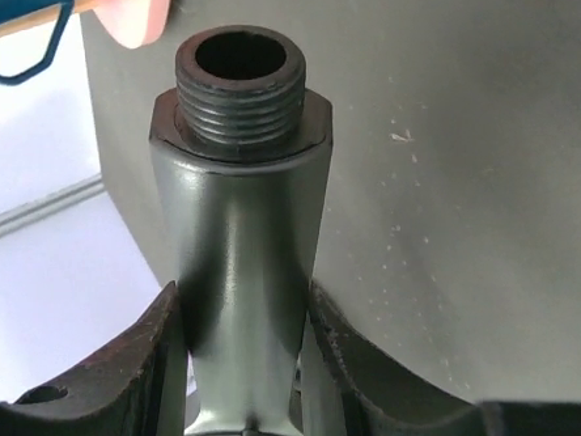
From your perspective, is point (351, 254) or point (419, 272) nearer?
point (419, 272)

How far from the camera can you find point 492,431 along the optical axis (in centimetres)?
3.3

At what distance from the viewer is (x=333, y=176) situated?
282 millimetres

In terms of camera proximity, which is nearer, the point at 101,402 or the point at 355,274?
the point at 101,402

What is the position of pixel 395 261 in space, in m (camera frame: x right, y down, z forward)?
(0.054, 0.022, 0.268)

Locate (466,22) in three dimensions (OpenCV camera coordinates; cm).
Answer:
(5.8, -6.4, 17.2)

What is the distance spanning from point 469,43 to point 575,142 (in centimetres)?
4.7

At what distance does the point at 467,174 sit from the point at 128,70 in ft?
1.34

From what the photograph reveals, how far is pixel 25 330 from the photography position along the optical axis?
35.02 inches

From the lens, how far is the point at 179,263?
0.367 ft

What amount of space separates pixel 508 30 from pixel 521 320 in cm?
11.3

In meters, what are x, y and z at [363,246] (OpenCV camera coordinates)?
(0.040, 0.016, 0.287)

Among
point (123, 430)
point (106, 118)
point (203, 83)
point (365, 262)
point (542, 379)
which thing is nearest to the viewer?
point (123, 430)

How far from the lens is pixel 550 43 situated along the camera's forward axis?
152 mm

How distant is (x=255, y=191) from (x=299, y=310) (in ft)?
0.15

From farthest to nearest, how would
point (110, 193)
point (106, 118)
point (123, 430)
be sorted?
point (110, 193)
point (106, 118)
point (123, 430)

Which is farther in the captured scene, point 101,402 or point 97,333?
point 97,333

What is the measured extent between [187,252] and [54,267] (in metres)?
0.94

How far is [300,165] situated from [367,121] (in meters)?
0.16

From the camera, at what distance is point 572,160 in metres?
0.16

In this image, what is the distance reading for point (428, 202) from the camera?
0.23m

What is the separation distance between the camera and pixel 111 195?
38.84 inches

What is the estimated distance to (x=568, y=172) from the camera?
165 millimetres
